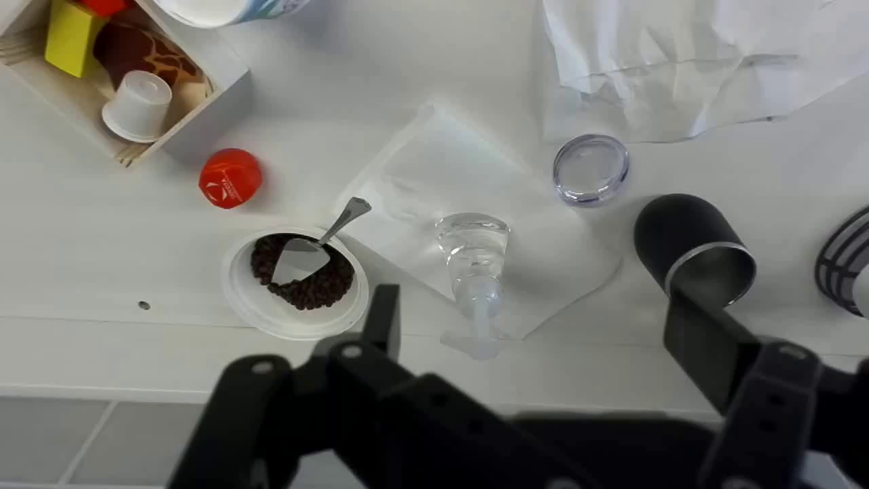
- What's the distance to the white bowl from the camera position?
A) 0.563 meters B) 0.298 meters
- A) 0.563 meters
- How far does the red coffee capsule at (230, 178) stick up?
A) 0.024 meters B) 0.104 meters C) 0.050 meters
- C) 0.050 meters
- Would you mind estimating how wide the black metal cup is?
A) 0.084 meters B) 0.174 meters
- A) 0.084 meters
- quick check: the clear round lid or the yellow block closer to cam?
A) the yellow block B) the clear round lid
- A) the yellow block
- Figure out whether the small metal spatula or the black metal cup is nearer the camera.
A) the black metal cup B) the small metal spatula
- A) the black metal cup
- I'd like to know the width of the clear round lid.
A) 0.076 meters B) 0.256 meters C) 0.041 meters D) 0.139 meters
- A) 0.076 meters
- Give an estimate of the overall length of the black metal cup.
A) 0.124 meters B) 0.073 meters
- A) 0.124 meters
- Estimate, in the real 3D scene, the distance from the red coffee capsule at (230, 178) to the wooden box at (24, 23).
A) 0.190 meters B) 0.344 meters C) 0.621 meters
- A) 0.190 meters
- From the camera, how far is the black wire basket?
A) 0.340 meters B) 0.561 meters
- B) 0.561 meters
